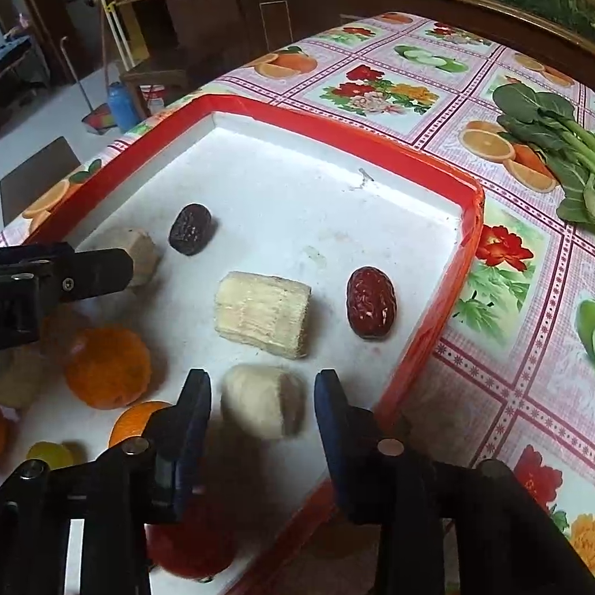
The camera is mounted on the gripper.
Operator: If a detector's box slid from the red date seen at (371,302) onto the oranges seen at (108,366) by mistake, did it slide left or right?
Options: left | right
Robot: left
Operator: Which direction, right or left, in the image should the red date seen at (371,302) be carried to place it onto the oranges seen at (108,366)?
Options: left | right
Robot: left
